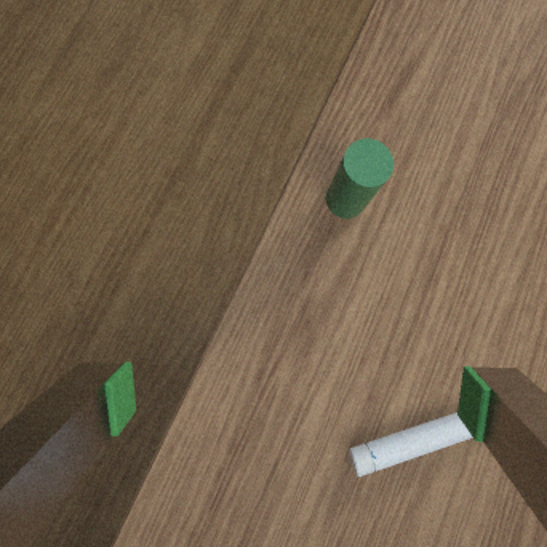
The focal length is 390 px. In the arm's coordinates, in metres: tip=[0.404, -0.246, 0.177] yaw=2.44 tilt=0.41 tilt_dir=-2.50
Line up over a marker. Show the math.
Marker: pixel (407, 445)
Going straight down, the gripper lands at: (277, 363)
Gap right in the picture: about 0.077 m
Gap up in the picture: about -0.046 m
Picture right, in the arm's axes = (cos(yaw), sin(yaw)) = (cos(2.44), sin(2.44)) = (-0.764, 0.645)
Picture up, in the arm's axes = (-sin(yaw), cos(yaw)) = (-0.645, -0.764)
Move = gap right * picture right + gap up * picture up = 0.077 * (-0.764, 0.645) + (-0.046) * (-0.645, -0.764) = (-0.029, 0.085) m
Goal = tip + move = (0.404, -0.246) + (-0.029, 0.085) = (0.375, -0.161) m
Distance to move = sqrt((-0.029)^2 + 0.085^2) = 0.090 m
Lined up already (within 0.02 m)? 0.090 >= 0.02, so no
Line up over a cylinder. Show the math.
Cylinder: pixel (359, 178)
Going straight down, the gripper lands at: (277, 363)
Gap right in the picture: about 0.040 m
Gap up in the picture: about 0.102 m
Picture right, in the arm's axes = (cos(yaw), sin(yaw)) = (cos(2.44), sin(2.44)) = (-0.764, 0.645)
Picture up, in the arm's axes = (-sin(yaw), cos(yaw)) = (-0.645, -0.764)
Move = gap right * picture right + gap up * picture up = 0.040 * (-0.764, 0.645) + 0.102 * (-0.645, -0.764) = (-0.096, -0.052) m
Goal = tip + move = (0.404, -0.246) + (-0.096, -0.052) = (0.308, -0.298) m
Distance to move = sqrt((-0.096)^2 + (-0.052)^2) = 0.109 m
Lined up already (within 0.02 m)? 0.109 >= 0.02, so no
